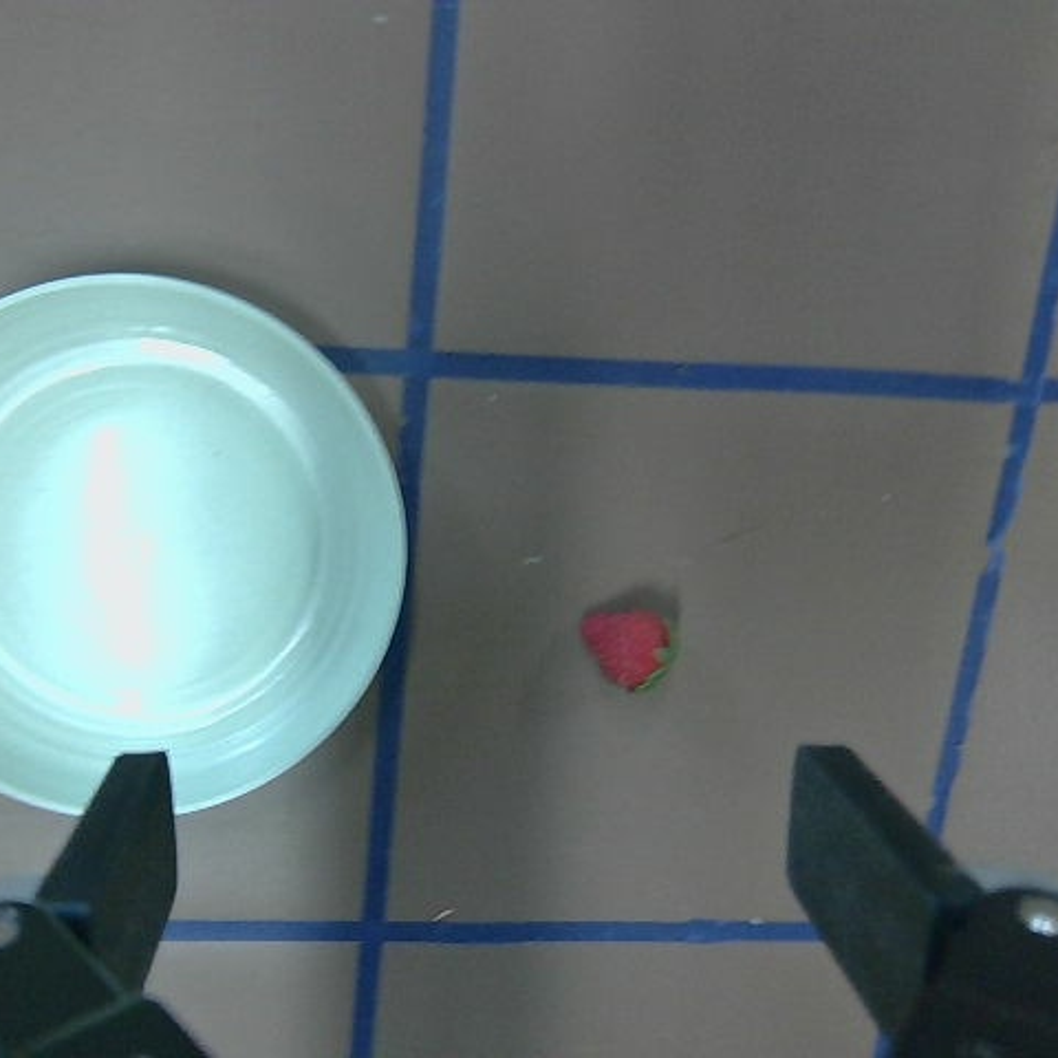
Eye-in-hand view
Work out how far the plate @ x=120, y=538 is from the strawberry @ x=631, y=644. In millimeters, please. -> 196mm
What's the depth of the plate in this frame? In millimeters, please. -> 384mm
Jaw opening for the strawberry? In millimeters, please. -> 31mm
what depth is the strawberry at
In millimeters, please. -> 392mm
